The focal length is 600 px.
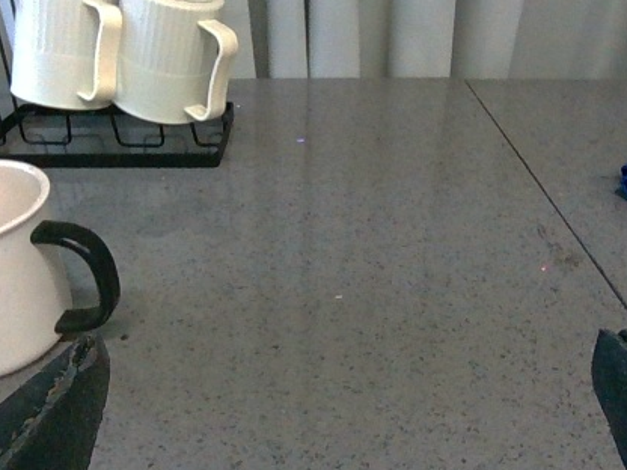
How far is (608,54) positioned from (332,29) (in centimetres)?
34.4

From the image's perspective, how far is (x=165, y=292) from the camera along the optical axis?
365mm

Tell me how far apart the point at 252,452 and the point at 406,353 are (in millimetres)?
100

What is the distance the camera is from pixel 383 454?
0.272m

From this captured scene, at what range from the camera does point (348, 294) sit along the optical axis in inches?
14.45

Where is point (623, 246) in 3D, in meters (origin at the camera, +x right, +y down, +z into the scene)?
(0.210, 0.007, 0.417)

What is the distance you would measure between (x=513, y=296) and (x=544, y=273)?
35 millimetres

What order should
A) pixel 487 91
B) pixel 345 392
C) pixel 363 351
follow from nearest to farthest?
pixel 345 392 → pixel 363 351 → pixel 487 91

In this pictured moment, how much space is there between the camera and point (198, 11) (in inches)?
16.70

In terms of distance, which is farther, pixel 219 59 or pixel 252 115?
pixel 252 115

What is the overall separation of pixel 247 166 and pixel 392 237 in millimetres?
159

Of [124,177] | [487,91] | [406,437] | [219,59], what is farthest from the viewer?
[487,91]

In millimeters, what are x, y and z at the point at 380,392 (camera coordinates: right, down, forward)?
(33, 78, 302)

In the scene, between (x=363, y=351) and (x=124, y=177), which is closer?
(x=363, y=351)

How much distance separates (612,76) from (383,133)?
368mm

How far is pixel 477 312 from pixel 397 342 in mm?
57

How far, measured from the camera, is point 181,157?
0.514 m

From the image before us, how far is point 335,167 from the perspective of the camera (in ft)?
1.693

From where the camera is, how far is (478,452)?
0.273 m

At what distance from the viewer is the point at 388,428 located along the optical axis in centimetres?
28.4

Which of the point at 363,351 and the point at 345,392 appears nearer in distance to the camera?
the point at 345,392

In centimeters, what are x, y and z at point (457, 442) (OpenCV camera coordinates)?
(6.5, 9.4, 27.9)

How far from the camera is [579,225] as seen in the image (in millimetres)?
440
